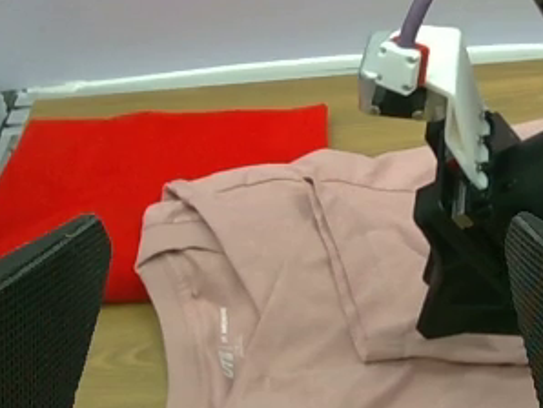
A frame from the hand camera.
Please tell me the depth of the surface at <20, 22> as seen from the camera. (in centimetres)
Roughly 72.6 centimetres from the viewpoint.
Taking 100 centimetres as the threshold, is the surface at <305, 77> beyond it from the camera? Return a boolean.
False
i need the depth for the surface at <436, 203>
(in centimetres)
I'd say 31.9 centimetres.
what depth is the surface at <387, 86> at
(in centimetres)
About 30.7 centimetres.
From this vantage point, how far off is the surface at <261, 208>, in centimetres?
The surface at <261, 208> sits about 54.1 centimetres away.
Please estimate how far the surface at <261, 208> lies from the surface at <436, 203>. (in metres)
roughly 0.236 metres
